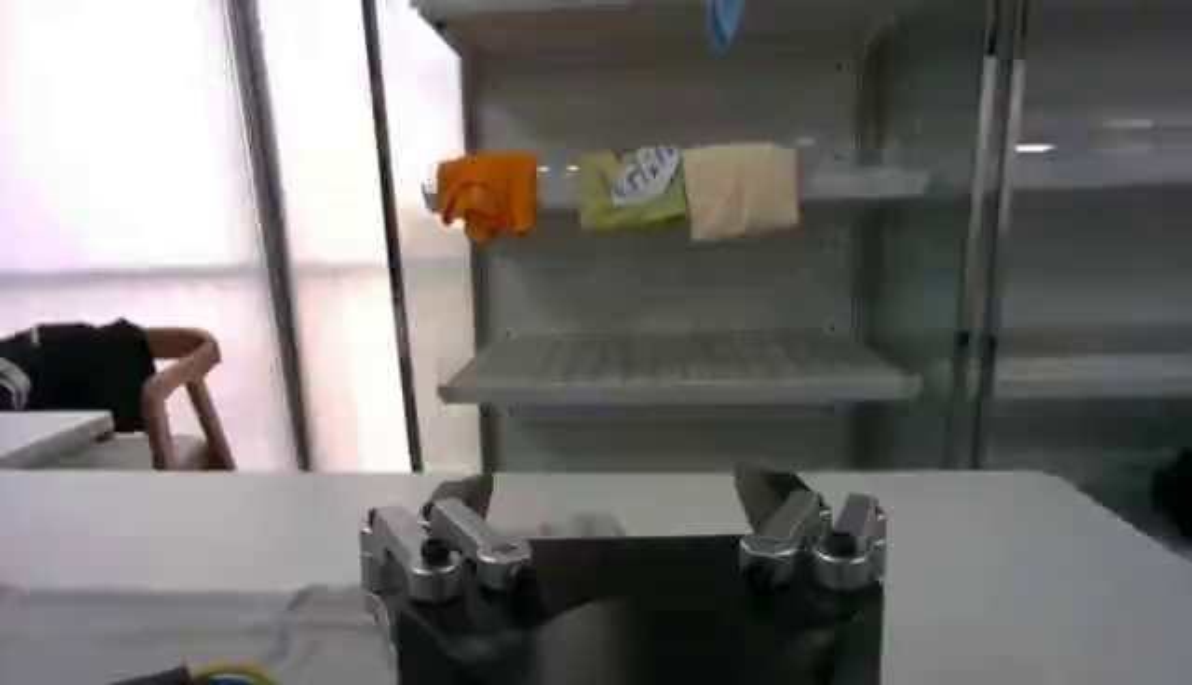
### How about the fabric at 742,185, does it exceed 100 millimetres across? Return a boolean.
true

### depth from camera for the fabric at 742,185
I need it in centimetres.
106.1 centimetres

